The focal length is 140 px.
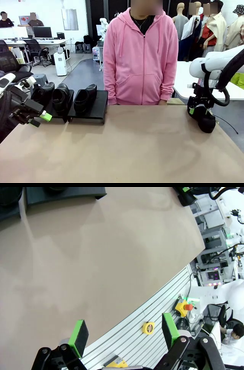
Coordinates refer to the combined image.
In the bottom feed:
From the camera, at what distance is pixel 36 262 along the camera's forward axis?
0.28m

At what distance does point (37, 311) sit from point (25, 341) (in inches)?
3.24

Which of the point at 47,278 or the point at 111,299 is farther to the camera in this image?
the point at 111,299

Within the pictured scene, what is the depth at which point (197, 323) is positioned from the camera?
0.91m

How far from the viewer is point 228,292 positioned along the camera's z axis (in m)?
0.62

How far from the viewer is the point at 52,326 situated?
0.959ft

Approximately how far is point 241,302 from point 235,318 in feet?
9.34

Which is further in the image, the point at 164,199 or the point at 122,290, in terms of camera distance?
the point at 164,199

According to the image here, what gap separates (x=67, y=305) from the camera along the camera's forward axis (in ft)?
1.04

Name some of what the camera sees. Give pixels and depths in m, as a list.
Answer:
- red stop button [187,307]: 0.697 m
- yellow tape measure [148,328]: 0.619 m
- stand [65,194]: 0.265 m

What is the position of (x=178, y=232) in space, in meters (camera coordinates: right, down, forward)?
(0.276, -0.240, 0.620)

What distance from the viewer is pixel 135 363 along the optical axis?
1.928 ft

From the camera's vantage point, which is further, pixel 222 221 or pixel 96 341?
pixel 222 221

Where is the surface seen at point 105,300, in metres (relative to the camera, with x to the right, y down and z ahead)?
(-0.047, 0.055, 0.377)

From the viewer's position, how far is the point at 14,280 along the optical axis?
25.0 centimetres

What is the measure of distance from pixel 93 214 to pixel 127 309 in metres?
0.30

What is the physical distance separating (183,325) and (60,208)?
84.5cm

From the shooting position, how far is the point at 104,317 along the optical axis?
37.2 cm
